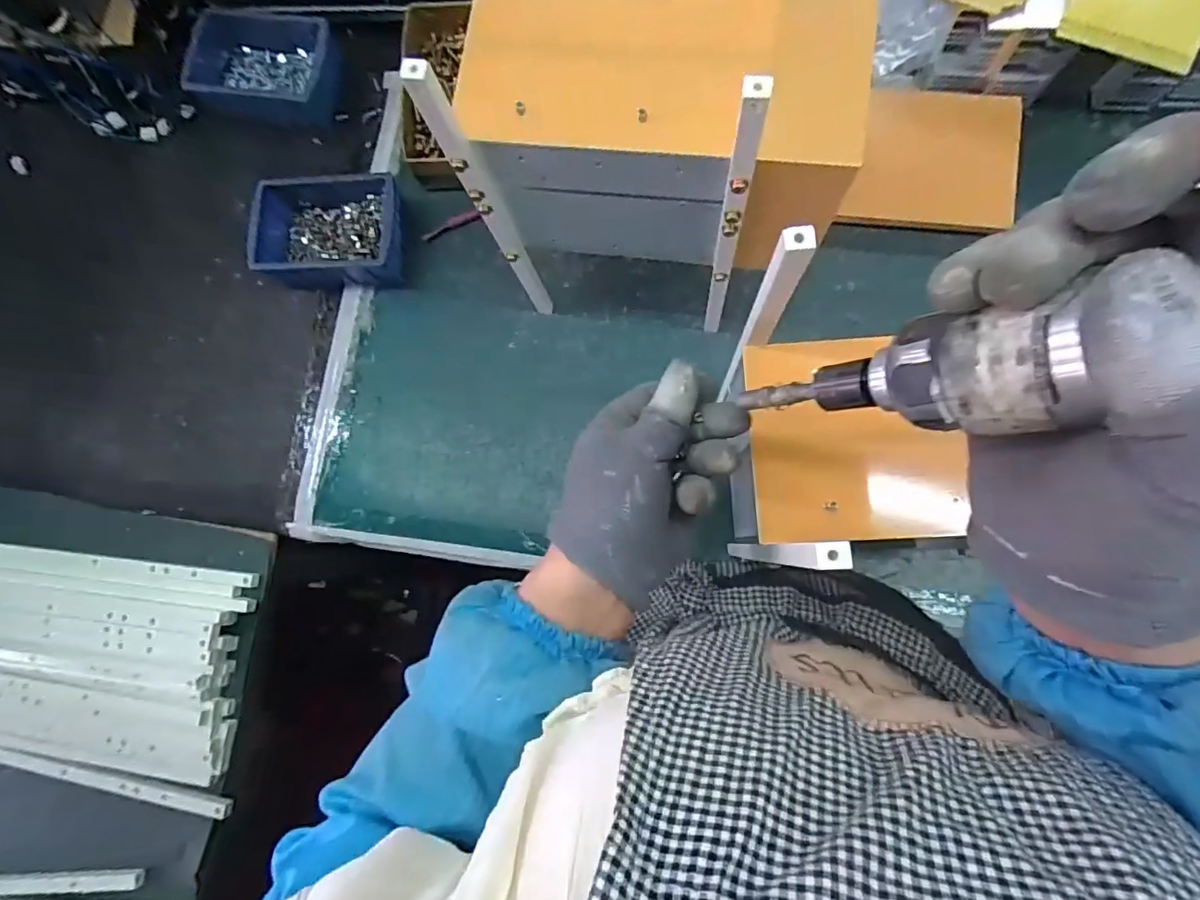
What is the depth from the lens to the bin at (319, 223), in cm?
56.4
